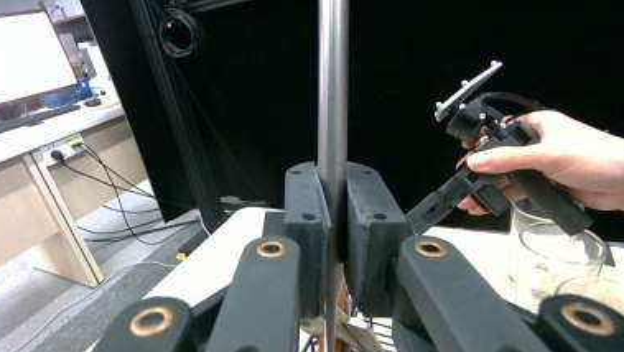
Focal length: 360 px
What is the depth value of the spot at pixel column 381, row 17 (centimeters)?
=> About 101.6 cm
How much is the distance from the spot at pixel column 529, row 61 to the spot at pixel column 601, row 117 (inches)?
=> About 9.0 in
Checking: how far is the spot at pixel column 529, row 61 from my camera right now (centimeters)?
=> About 91.8 cm
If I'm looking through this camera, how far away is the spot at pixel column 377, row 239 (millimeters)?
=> About 77 mm
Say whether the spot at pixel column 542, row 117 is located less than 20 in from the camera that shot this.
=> Yes
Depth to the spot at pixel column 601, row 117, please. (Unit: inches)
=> About 36.0 in
